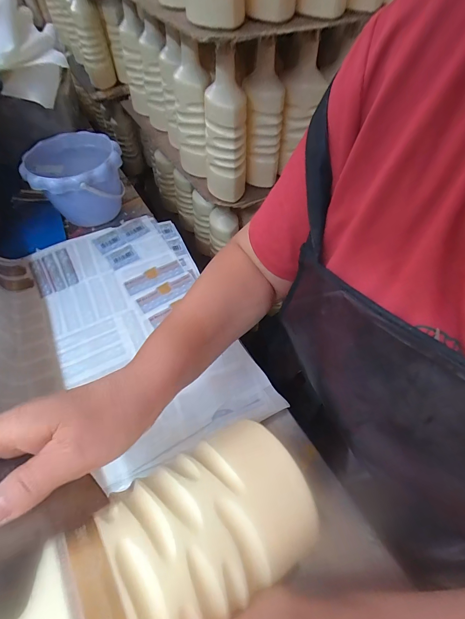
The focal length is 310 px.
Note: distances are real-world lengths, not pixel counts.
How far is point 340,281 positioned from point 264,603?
22.5 centimetres

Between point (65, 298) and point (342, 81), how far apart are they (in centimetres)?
45.4

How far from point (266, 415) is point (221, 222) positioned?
49.2cm

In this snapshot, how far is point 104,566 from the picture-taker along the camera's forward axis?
178 millimetres

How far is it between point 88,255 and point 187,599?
0.497 meters

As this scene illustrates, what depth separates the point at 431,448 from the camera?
216 mm

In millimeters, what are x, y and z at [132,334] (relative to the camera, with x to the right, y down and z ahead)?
(-143, 36, 440)

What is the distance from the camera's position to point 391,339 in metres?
0.219

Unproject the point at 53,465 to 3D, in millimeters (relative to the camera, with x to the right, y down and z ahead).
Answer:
(-106, 93, 181)

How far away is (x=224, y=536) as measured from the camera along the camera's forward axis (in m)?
0.201

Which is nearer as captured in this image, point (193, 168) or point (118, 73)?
point (193, 168)

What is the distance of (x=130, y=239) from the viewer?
555 mm

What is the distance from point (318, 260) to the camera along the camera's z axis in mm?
248

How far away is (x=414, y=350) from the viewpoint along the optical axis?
20.9cm

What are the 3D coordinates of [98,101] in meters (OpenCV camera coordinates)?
(-0.476, -0.740, 1.088)

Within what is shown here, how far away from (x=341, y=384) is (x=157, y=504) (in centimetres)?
17.0

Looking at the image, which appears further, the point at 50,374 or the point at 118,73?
the point at 118,73

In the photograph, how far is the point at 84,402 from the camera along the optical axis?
0.197 metres

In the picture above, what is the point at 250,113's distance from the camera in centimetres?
50.9

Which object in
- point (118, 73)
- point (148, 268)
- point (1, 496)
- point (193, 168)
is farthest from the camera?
point (118, 73)

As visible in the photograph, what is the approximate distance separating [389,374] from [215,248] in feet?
1.956

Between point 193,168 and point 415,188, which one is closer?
point 415,188

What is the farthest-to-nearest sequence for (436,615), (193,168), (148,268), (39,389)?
(193,168) > (148,268) > (39,389) > (436,615)
